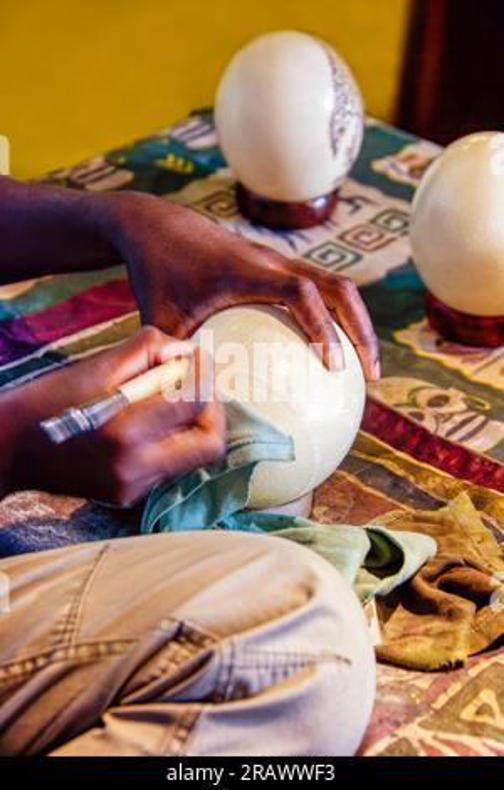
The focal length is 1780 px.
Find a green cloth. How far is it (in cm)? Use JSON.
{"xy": [229, 506], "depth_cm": 133.8}
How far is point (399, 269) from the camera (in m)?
1.842
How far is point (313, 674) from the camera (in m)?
1.127
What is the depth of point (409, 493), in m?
1.517
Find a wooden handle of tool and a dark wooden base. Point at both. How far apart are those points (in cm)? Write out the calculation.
Wooden handle of tool: at (155, 380), depth ≈ 116.0 cm
Dark wooden base: at (284, 210), depth ≈ 189.3 cm
Gap across the image ≈ 21.0 cm
Depth gap = 189.3 - 116.0 = 73.3 cm
Total distance = sqrt(gap across the image^2 + depth gap^2) = sqrt(21.0^2 + 73.3^2) = 76.2 cm
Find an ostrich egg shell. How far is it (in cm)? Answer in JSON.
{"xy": [298, 402], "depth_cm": 135.1}
